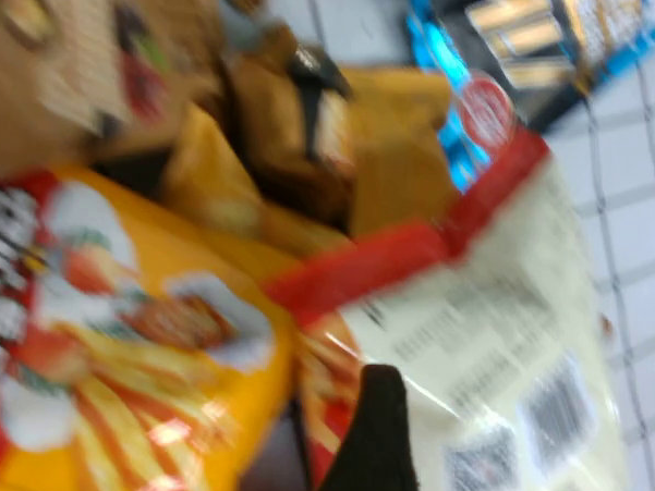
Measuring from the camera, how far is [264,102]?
218mm

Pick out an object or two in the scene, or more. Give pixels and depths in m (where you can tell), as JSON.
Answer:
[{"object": "orange-yellow bag", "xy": [106, 341], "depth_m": 0.159}, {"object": "snack", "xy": [488, 329]}]

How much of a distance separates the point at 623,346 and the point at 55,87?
31.0 cm

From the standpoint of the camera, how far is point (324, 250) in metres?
0.22

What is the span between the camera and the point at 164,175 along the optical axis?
7.65 inches

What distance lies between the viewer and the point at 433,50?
0.28m

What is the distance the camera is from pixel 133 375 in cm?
16.1

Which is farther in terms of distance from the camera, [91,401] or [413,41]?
[413,41]

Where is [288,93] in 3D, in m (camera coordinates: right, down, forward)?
(-0.013, -0.051, 0.218)

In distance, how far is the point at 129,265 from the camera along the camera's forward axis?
16.7 centimetres

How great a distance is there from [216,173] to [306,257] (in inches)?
1.60

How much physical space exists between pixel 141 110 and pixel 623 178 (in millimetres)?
269

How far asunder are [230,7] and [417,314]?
146 mm

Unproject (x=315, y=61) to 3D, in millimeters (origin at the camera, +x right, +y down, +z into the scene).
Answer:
(-4, -63, 228)

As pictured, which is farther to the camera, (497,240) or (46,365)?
(497,240)

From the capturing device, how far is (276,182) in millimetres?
225

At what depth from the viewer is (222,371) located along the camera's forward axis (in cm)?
17.2

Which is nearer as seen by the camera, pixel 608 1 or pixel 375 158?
pixel 375 158
